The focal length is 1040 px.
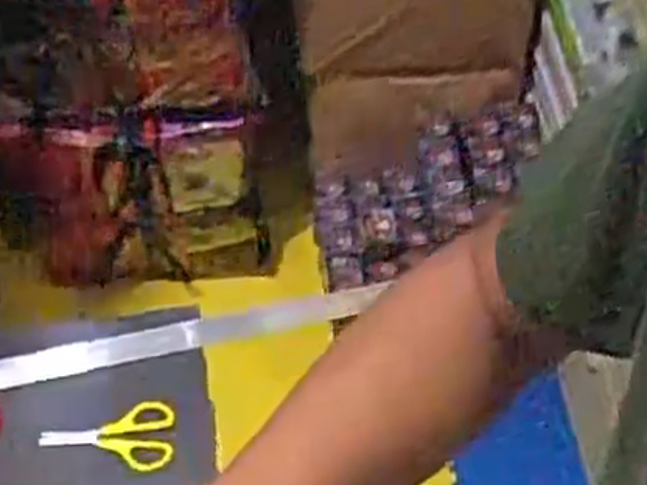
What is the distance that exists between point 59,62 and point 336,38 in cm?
42.1

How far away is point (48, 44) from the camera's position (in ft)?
5.062

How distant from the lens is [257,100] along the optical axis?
5.577ft

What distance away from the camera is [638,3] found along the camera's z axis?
4.482 ft

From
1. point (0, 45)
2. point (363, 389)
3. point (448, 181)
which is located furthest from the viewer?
point (448, 181)

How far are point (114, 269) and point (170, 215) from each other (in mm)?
149

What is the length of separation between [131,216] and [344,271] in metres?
0.374

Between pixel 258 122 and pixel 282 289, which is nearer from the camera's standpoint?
pixel 258 122

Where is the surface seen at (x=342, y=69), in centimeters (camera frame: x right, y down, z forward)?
(3.1, -27.8, 172.7)

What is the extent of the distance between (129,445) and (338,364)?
0.471 meters

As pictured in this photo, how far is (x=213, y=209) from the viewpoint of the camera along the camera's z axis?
1.788 metres

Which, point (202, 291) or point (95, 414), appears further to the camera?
point (202, 291)

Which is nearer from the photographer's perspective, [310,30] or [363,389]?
[363,389]

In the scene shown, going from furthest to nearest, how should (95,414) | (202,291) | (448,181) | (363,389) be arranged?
(202,291) > (448,181) > (95,414) > (363,389)

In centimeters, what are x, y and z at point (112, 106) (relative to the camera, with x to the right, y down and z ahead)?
(-32.5, -20.7, 164.3)

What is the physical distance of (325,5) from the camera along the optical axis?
1589mm

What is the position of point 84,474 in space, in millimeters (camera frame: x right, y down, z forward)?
(-213, 207, 914)

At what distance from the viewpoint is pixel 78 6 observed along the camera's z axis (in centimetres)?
149.5

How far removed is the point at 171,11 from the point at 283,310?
677 mm

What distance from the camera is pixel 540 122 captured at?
169.8cm

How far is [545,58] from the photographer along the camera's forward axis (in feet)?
5.461

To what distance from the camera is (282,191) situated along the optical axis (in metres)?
1.858

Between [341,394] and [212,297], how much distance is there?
1480 mm
